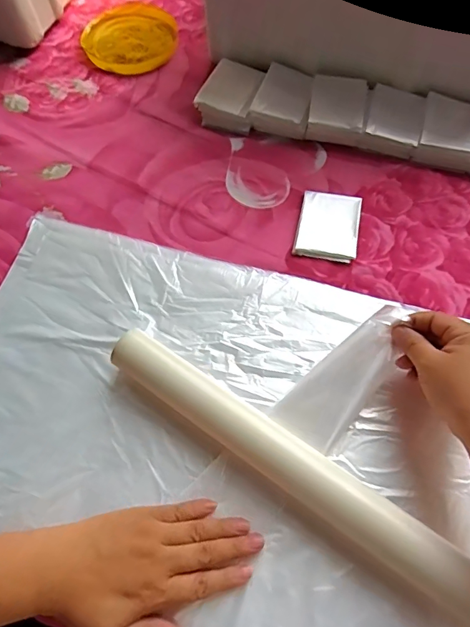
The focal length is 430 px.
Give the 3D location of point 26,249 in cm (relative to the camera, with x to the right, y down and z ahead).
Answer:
(-22.5, -6.9, 46.0)

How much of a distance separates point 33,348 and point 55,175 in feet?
0.729

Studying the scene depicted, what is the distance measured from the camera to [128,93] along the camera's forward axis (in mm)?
566

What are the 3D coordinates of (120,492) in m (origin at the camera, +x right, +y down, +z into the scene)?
(-0.095, 0.149, 0.354)

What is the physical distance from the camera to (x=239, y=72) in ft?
1.754

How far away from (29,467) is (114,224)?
0.863 ft

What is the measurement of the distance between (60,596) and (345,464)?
0.760ft

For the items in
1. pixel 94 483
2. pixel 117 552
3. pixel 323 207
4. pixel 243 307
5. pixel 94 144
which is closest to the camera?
pixel 117 552

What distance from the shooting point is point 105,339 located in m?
0.414

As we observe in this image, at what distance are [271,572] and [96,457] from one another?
0.170 metres

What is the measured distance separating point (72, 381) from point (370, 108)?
1.478ft

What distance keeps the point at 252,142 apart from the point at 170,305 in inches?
9.50

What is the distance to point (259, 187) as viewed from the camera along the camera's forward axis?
0.494m

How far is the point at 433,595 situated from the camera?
302mm

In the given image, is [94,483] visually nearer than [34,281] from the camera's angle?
Yes

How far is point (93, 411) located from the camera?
37.9cm

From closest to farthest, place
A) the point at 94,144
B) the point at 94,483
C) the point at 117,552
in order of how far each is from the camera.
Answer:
the point at 117,552
the point at 94,483
the point at 94,144

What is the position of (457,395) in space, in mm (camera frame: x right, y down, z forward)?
(160, 59, 306)

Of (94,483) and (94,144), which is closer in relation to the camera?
(94,483)

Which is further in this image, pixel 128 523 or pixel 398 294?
pixel 398 294

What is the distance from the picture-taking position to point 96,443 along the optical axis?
1.213 feet

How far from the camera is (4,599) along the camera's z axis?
27.4 cm

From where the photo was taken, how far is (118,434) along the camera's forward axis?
37.4 centimetres
